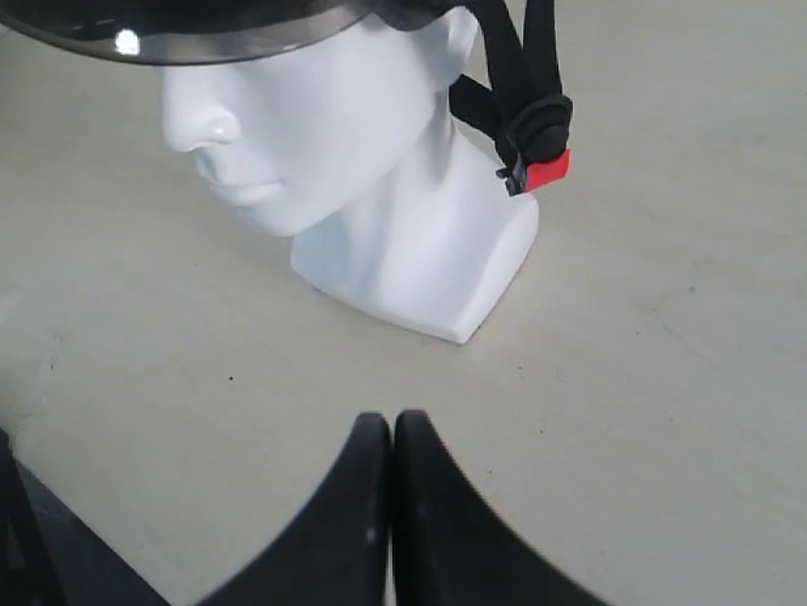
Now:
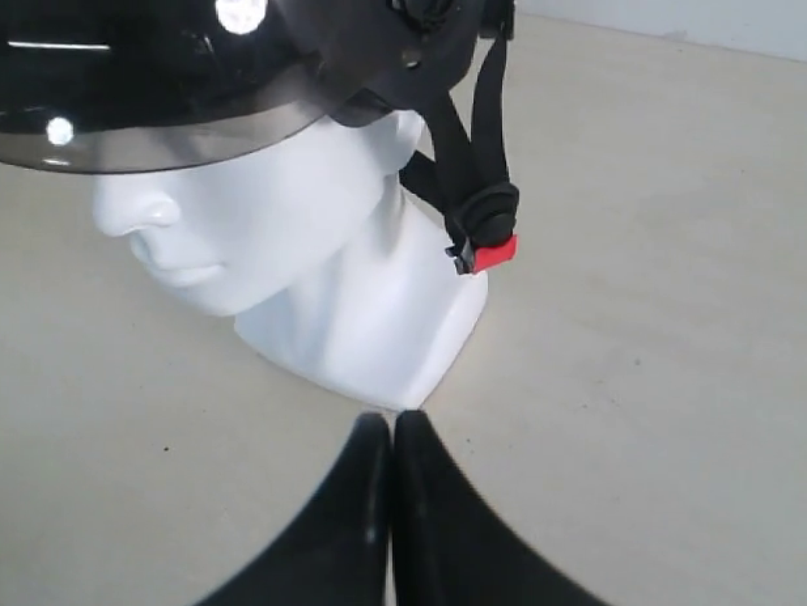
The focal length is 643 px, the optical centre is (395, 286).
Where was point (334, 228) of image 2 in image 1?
[386, 145]
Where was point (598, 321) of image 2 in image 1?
[652, 249]
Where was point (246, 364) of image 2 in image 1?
[302, 299]
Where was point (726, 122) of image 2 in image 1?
[790, 45]
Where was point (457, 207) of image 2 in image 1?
[509, 121]
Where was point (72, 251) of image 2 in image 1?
[134, 197]
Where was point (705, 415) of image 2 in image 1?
[763, 339]
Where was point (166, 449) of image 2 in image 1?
[233, 378]
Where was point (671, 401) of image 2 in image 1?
[728, 325]
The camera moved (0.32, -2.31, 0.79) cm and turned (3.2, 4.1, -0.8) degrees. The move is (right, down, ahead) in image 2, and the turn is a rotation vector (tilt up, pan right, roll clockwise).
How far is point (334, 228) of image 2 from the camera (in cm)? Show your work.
Match in image 1: (386, 145)
Lens distortion: small
Corrected for the turn = (386, 145) rotated by (-3.2, -4.1, 0.8) degrees = (342, 181)
Shift in y = 181 - 228 = -47 px
Pixels from centre = 181 - 286 = -105 px
Depth = (focal length · move down - pixels from centre · move ahead) / shift = (643 · (-2.31) - (-105) · 0.79) / (-47) = (-1485.33 - (-82.95)) / (-47) = -1402.38 / (-47) = 29.8 cm
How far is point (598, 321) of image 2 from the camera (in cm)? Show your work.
Match in image 1: (652, 249)
Lens distortion: small
Corrected for the turn = (652, 249) rotated by (-3.2, -4.1, 0.8) degrees = (600, 289)
Shift in y = 289 - 321 = -32 px
Pixels from centre = 289 - 286 = 3 px
Depth = (focal length · move down - pixels from centre · move ahead) / shift = (643 · (-2.31) - 3 · 0.79) / (-32) = (-1485.33 - 2.37) / (-32) = -1487.7 / (-32) = 46.5 cm
